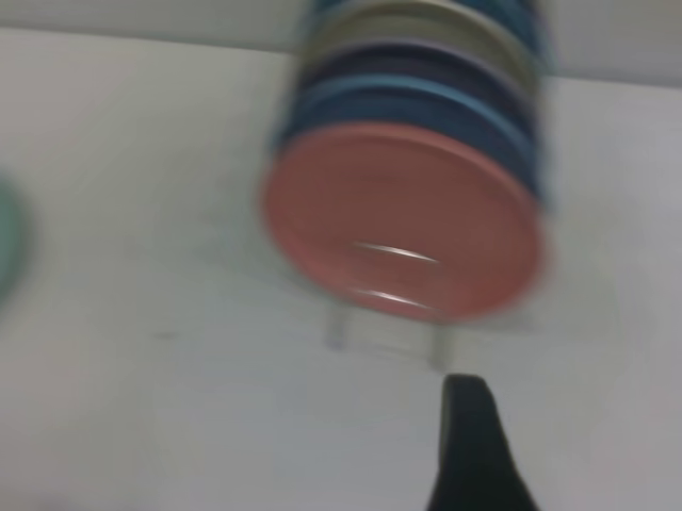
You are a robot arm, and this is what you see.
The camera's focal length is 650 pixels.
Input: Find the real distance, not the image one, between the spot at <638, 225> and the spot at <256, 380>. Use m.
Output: 0.353
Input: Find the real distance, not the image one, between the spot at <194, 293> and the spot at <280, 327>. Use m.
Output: 0.081
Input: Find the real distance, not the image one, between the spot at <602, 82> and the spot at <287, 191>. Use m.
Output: 0.384
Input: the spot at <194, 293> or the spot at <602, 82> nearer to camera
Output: spot at <194, 293>
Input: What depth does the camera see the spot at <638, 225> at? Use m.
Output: 0.567
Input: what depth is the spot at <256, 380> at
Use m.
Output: 0.506
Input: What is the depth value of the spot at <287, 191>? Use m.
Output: 0.452
